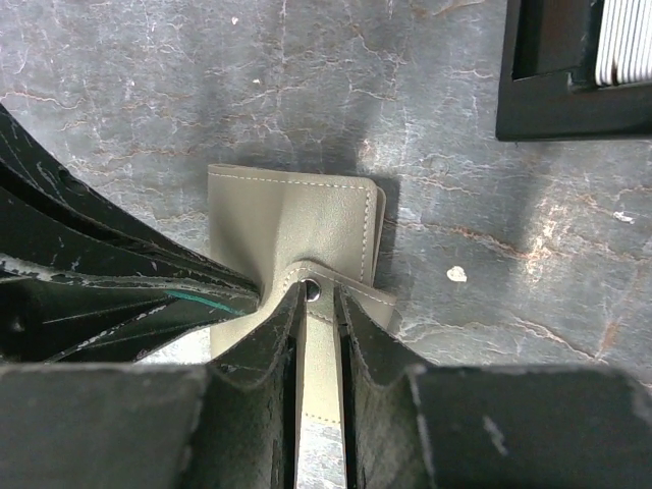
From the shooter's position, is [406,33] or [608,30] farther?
[406,33]

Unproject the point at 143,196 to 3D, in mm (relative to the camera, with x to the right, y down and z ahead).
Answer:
(-93, -26, 205)

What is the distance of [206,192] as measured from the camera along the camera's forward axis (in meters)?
0.189

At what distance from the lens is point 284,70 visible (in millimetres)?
160

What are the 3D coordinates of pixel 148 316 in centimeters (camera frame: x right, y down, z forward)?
(-6.2, 2.5, 14.0)

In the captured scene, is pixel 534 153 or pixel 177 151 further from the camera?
pixel 177 151

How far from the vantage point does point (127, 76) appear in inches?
7.56

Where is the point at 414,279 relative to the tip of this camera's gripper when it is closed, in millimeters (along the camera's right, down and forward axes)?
(38, -4, 9)

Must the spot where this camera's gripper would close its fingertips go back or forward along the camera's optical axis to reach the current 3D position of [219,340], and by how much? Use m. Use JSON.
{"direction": "forward", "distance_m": 0.045}

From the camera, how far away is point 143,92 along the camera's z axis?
0.625 feet

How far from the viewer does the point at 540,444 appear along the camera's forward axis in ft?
0.100

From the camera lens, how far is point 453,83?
0.137 m

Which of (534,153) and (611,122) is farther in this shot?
(534,153)

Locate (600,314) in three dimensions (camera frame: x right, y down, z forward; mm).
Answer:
(95, 23, 135)

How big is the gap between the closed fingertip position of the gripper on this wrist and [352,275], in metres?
0.015

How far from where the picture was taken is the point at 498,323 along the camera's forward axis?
5.87 inches

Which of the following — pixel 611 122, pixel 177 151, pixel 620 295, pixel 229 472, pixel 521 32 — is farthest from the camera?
pixel 177 151

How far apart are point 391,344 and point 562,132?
0.199 feet

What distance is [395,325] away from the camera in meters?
0.166

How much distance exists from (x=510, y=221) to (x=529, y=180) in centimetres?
1.5

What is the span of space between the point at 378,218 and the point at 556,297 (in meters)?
0.069

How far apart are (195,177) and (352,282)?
94 millimetres

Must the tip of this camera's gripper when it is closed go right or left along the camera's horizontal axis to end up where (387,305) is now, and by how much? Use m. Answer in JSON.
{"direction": "right", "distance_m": 0.027}

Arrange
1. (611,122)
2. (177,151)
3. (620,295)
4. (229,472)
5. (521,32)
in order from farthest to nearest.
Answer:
(177,151)
(620,295)
(521,32)
(611,122)
(229,472)

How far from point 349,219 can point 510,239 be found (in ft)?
0.189

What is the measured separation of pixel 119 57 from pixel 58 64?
0.045 m

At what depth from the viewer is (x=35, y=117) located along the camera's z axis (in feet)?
0.736
